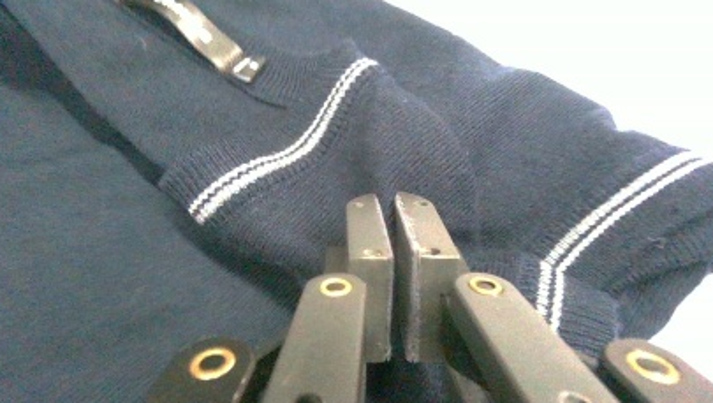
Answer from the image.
Q1. Farther one, point x=264, y=164 or point x=161, y=62?
A1. point x=161, y=62

Q2. What is the distance between point x=252, y=132 and point x=90, y=122, measured point to point in m? No need to be exact. Number only.
A2. 0.09

Q3. Depth reading at point x=507, y=185 in m? No need to be exact. Number only.
A3. 0.13

